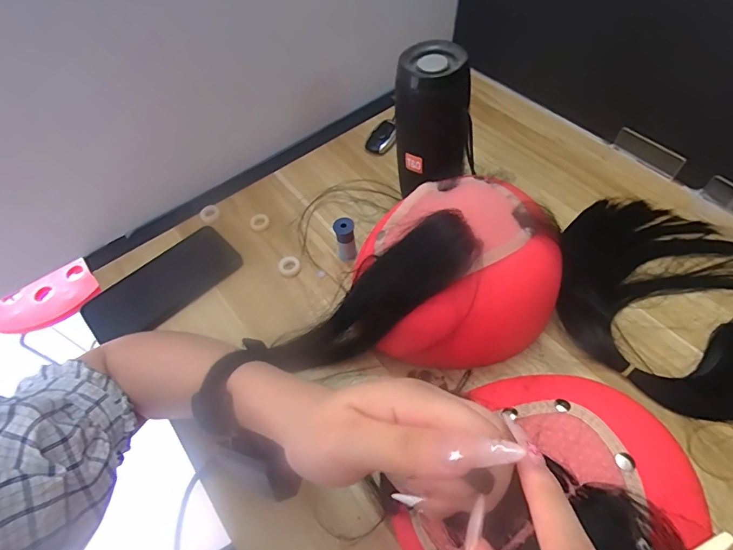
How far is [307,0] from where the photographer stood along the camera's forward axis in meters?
0.413

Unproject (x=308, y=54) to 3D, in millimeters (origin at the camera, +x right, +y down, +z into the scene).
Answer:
(-65, -246, 473)

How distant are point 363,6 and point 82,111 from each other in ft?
1.119

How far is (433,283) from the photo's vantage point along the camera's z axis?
32.8cm

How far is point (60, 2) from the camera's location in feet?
0.548

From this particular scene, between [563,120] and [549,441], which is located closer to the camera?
[549,441]

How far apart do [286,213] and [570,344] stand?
1.131 ft

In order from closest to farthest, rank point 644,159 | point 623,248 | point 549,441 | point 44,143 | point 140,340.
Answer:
point 549,441 < point 44,143 < point 140,340 < point 623,248 < point 644,159

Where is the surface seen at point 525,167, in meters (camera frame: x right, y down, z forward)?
(0.196, -0.132, 0.523)

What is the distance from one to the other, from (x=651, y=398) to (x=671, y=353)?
5.1cm

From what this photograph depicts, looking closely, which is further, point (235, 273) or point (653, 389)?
point (235, 273)

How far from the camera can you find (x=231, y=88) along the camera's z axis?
412 millimetres

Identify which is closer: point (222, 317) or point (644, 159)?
point (222, 317)

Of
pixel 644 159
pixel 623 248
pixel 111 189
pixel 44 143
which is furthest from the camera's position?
pixel 644 159

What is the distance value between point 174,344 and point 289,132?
328 millimetres

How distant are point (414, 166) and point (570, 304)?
0.207m

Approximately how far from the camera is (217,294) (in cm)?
46.3

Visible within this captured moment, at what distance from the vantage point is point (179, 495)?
24.71 inches

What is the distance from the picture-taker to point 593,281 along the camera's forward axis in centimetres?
43.6

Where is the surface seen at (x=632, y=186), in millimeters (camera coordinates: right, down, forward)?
(320, -106, 509)

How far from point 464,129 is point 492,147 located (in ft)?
0.467

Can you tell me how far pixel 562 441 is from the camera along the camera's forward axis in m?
0.241

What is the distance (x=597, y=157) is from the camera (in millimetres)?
540
